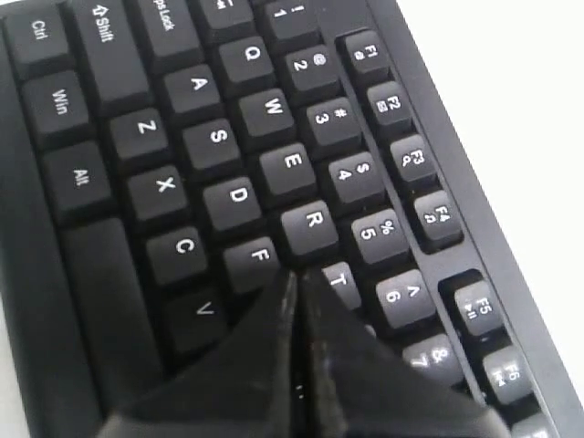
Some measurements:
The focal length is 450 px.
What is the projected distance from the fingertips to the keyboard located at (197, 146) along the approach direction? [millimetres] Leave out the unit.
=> 31
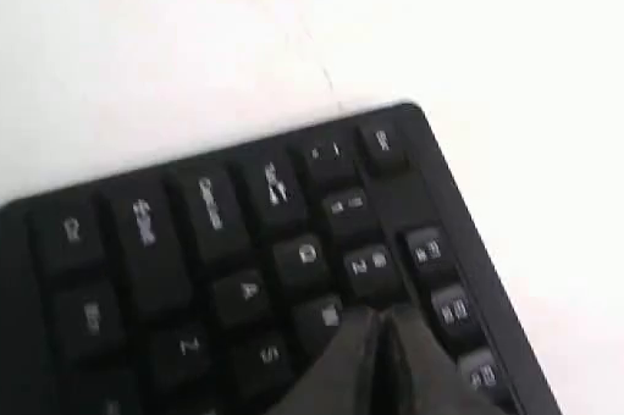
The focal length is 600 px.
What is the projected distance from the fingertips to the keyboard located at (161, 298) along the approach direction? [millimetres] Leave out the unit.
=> 46
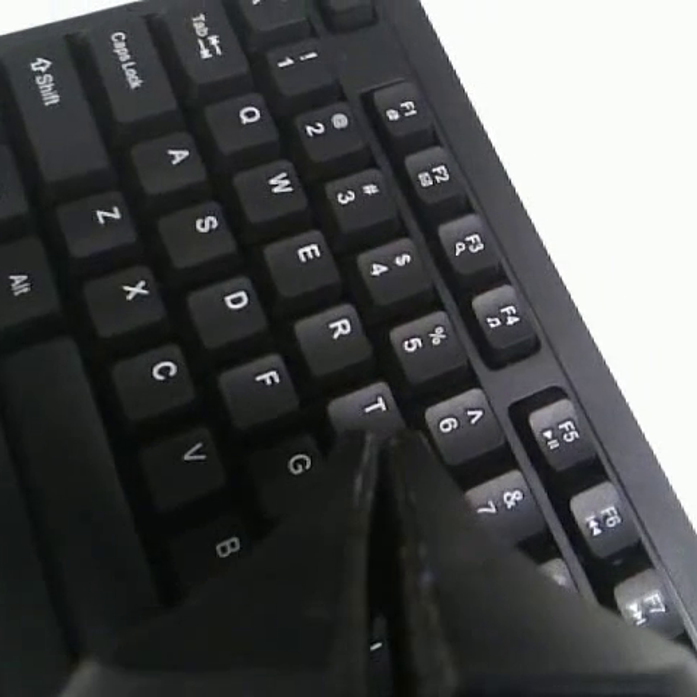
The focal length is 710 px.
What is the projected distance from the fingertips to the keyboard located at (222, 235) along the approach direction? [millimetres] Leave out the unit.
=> 56
